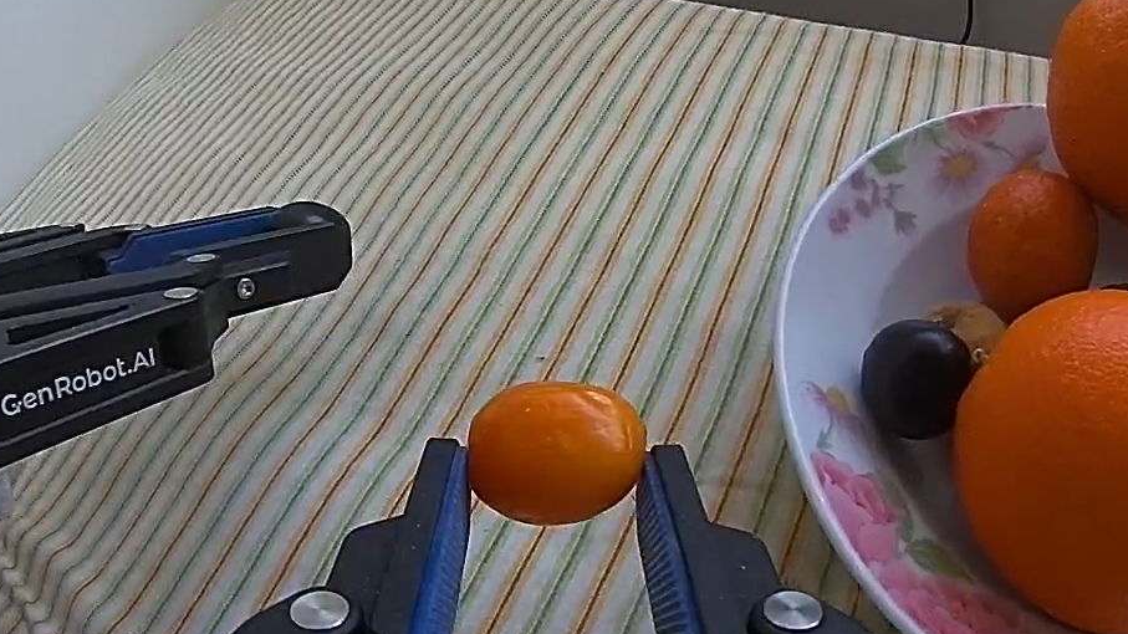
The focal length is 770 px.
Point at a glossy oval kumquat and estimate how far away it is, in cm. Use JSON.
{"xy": [556, 454], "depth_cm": 11.1}
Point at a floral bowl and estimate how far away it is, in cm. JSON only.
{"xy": [840, 221], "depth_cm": 18.2}
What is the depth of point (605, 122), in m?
0.274
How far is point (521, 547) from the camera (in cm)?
17.2
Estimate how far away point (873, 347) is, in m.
0.153
